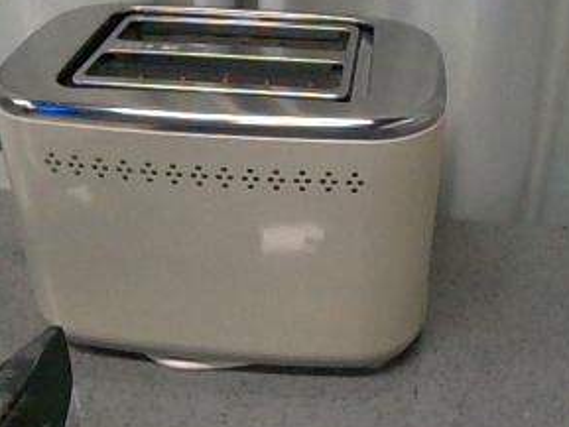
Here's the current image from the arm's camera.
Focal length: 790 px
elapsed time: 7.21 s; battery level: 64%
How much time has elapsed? The elapsed time is 7.21 s.
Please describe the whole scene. A cream toaster with a silver metal top and a row of small holes along its side stands on a grey speckled surface. Behind it is a pale backdrop with vertical folds or bands. A dark, pointed object, likely part of the gripper, pokes in at the lower left corner.
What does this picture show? It shows a cream two-slot toaster with a shiny metal top on a grey surface.
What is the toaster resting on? The toaster is resting on a grey speckled surface.
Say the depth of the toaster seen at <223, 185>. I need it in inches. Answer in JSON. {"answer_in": 16}
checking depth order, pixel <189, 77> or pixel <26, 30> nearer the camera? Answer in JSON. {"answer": "pixel <189, 77>"}
